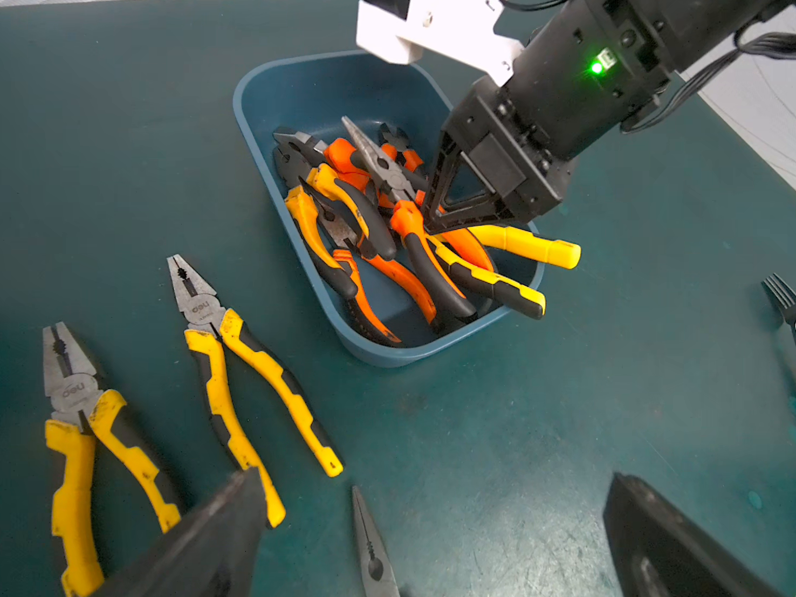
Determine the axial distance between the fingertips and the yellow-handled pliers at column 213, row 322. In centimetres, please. Something like 14.0 centimetres.
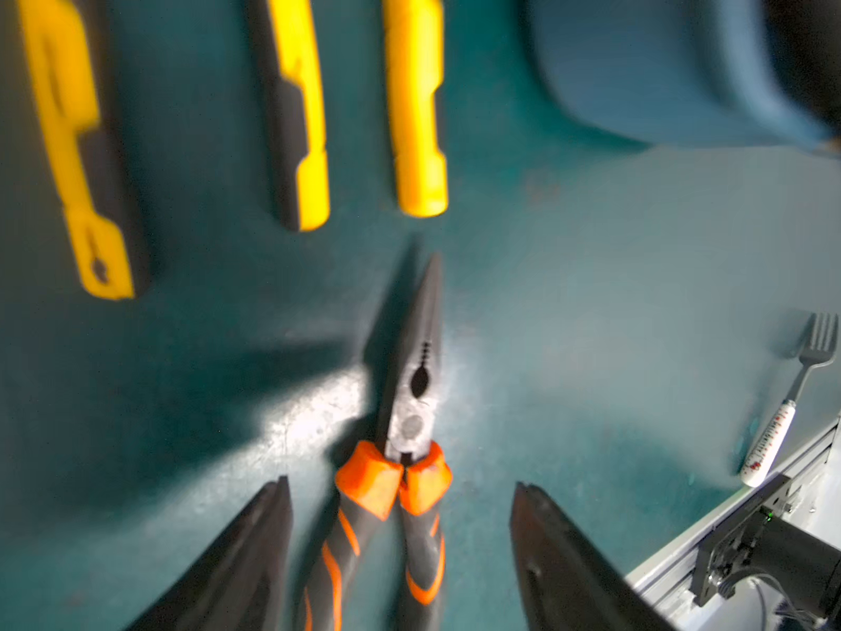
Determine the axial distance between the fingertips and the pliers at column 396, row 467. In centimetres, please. Something like 2.3 centimetres.
